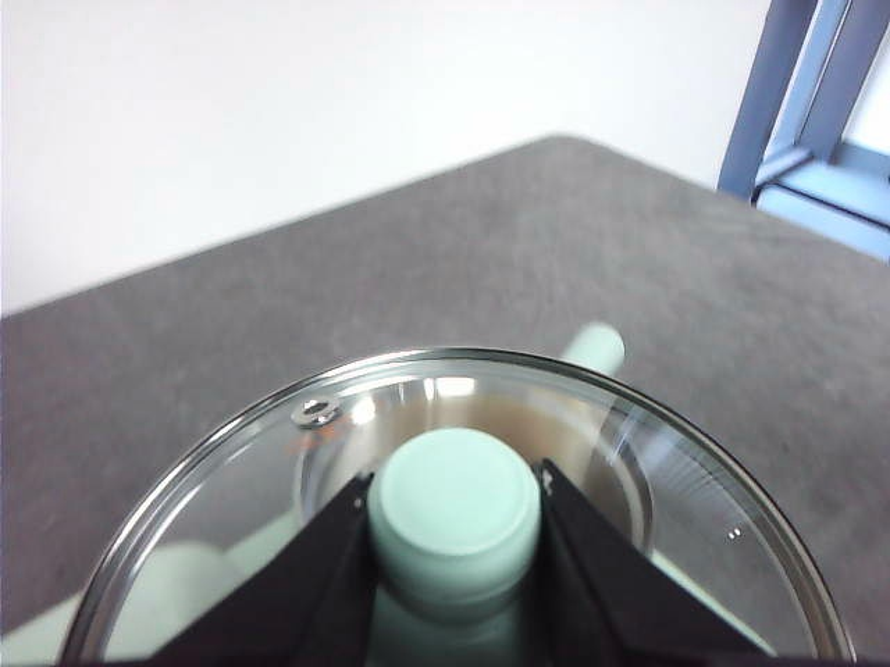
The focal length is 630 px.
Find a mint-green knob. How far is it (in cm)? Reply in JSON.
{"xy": [452, 499], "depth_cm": 10.9}
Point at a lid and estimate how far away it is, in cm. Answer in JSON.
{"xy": [248, 487], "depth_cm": 16.7}
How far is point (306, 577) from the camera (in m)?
0.082
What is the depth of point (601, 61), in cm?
97.3
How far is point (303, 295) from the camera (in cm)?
61.1
